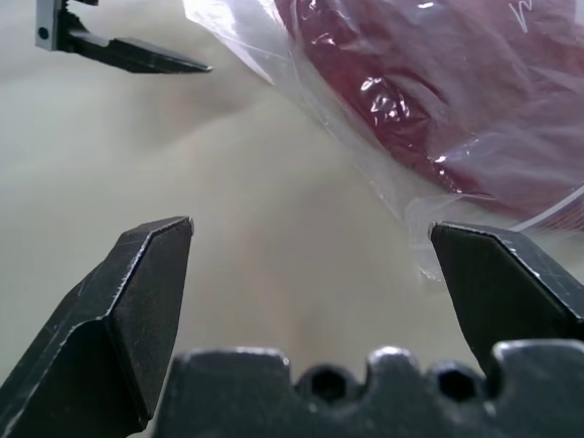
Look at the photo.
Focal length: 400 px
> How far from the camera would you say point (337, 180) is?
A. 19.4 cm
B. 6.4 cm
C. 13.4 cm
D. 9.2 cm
A
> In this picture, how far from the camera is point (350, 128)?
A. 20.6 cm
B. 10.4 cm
A
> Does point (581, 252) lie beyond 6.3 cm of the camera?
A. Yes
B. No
A
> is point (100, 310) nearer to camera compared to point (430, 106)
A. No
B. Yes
B
